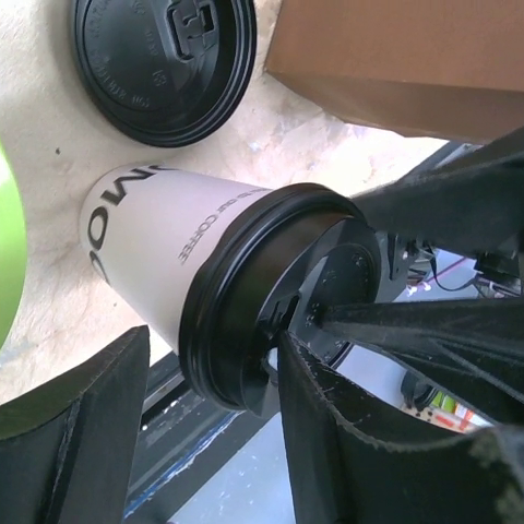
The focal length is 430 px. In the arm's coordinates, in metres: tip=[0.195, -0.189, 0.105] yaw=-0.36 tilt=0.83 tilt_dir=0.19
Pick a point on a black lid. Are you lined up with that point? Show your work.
Black lid: pixel (166, 64)
Spot straight below the gripper: (211, 336)
Error right in the image: about 0.050 m, ignoring height (the point only appears left of the landing spot because of the viewpoint)
Error up in the image: about 0.085 m
Image right, in the arm's axes = (cos(yaw), sin(yaw)) = (cos(-0.36), sin(-0.36)) = (0.936, -0.352)
Image up, in the arm's axes = (-sin(yaw), cos(yaw)) = (0.352, 0.936)
Move = error right * image right + error up * image up = 0.050 * (0.936, -0.352) + 0.085 * (0.352, 0.936) = (0.077, 0.062) m
Goal = tip + move = (0.195, -0.189) + (0.077, 0.062) = (0.272, -0.127) m
Distance to move = sqrt(0.077^2 + 0.062^2) = 0.099 m
Lined up (within 0.02 m)? 0.099 >= 0.02, so no
